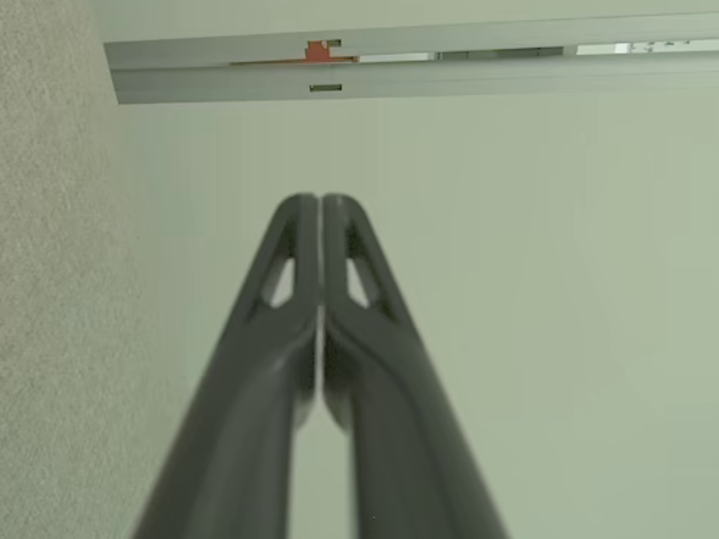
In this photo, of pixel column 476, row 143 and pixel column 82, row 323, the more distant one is pixel column 476, row 143.
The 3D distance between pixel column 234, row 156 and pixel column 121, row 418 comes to 44.2 cm.
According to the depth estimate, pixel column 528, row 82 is 73.0 cm from the camera.
